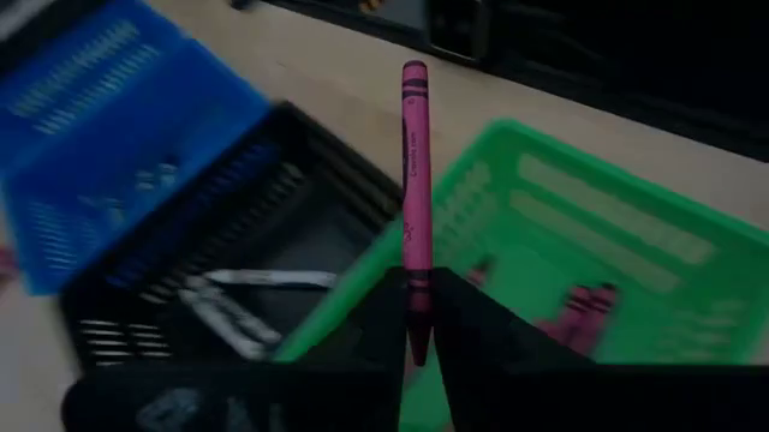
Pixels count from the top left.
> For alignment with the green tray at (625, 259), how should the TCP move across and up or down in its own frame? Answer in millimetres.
You'd move 96 millimetres right and 20 millimetres down.
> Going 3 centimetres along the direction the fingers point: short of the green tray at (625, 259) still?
yes
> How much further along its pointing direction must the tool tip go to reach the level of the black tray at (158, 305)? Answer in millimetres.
Looks like 97 millimetres.
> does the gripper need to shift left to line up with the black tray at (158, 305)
yes
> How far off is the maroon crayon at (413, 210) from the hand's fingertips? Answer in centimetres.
Distance is 2.3 centimetres.
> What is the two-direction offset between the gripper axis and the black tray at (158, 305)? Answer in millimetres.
Move 144 millimetres left and 68 millimetres down.
